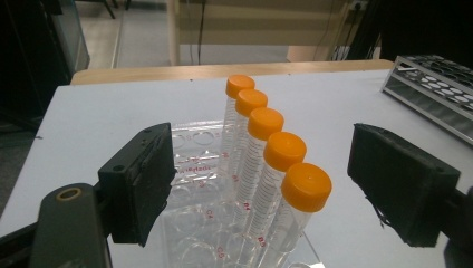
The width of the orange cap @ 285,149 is 20 mm.
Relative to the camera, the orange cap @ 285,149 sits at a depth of 123 mm.
